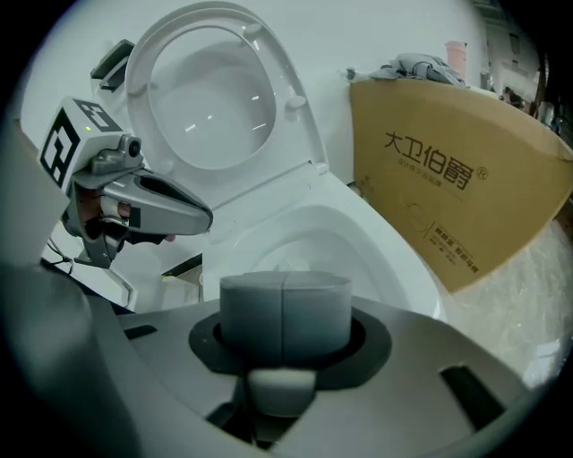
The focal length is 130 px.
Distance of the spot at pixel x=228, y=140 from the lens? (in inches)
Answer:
10.0
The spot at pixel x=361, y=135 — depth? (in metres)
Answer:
0.543
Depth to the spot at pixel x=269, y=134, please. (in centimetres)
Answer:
24.4
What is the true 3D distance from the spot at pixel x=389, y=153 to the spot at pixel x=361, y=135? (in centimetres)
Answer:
18.1
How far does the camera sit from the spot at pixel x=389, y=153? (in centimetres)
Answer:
44.6
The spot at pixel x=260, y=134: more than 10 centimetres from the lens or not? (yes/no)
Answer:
yes
